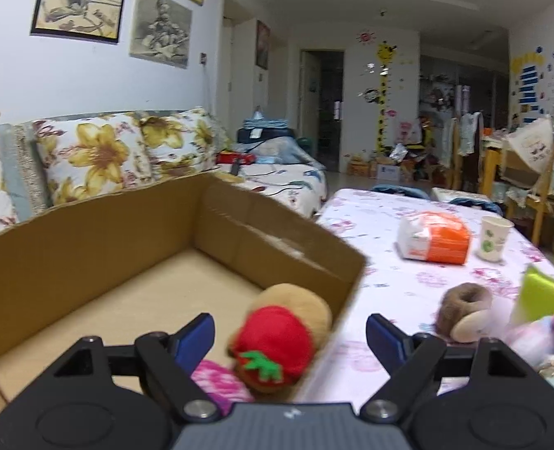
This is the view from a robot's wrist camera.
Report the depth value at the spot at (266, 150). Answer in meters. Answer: 1.833 meters.
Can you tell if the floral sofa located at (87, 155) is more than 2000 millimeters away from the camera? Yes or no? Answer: No.
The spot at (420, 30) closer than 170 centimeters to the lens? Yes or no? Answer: No.
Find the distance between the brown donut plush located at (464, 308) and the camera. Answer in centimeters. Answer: 26.2 centimeters.
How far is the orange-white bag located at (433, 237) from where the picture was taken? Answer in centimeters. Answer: 44.3 centimeters.
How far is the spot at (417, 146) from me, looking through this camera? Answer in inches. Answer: 133.2 inches.
